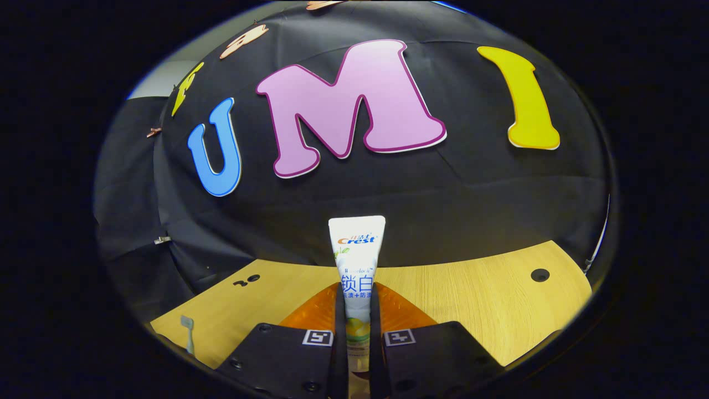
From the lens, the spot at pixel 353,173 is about 34.2 centimeters away.
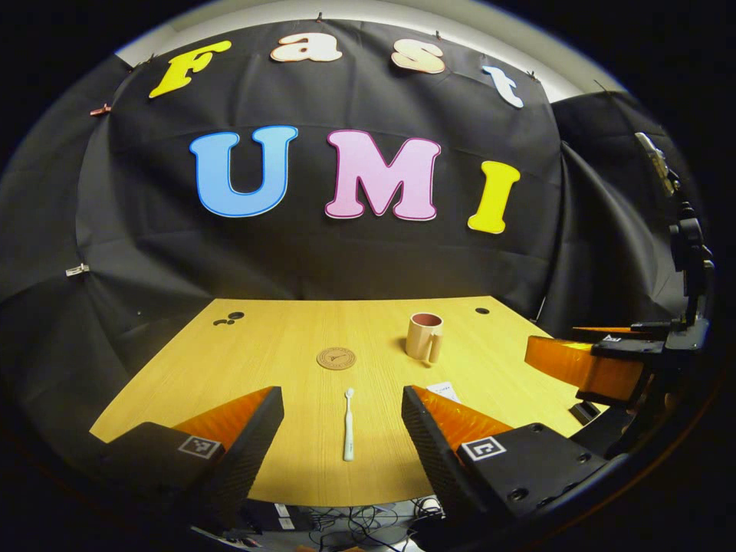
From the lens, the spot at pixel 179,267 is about 64.0 centimeters away.
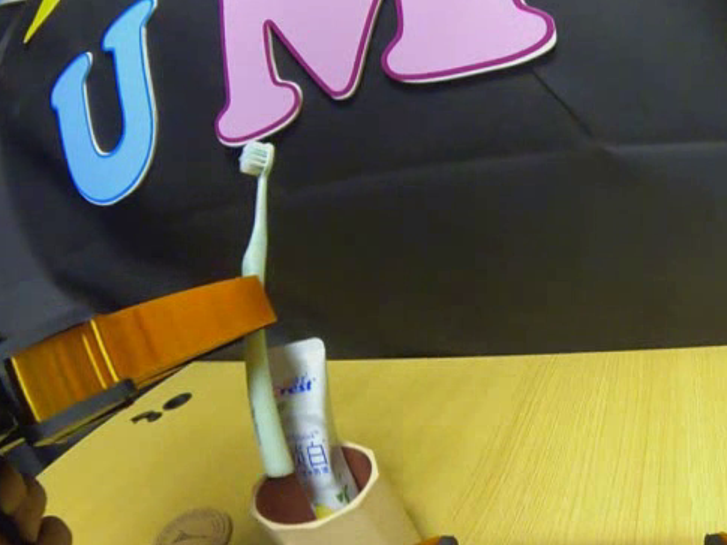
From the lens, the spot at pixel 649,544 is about 18.7 centimeters away.
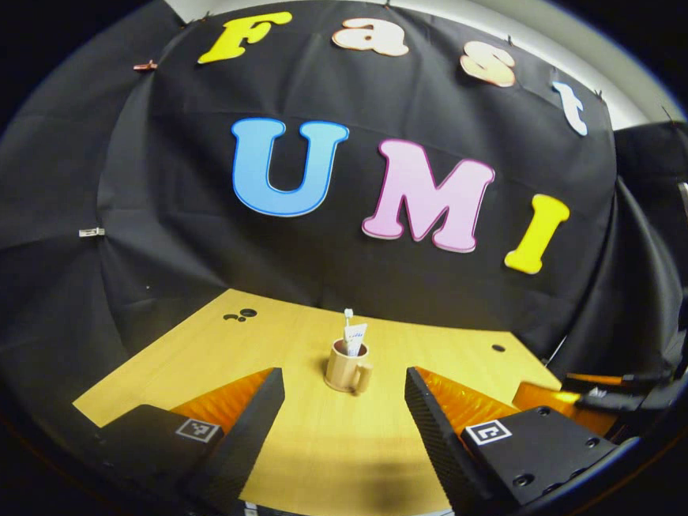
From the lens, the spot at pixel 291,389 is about 42.9 centimeters away.
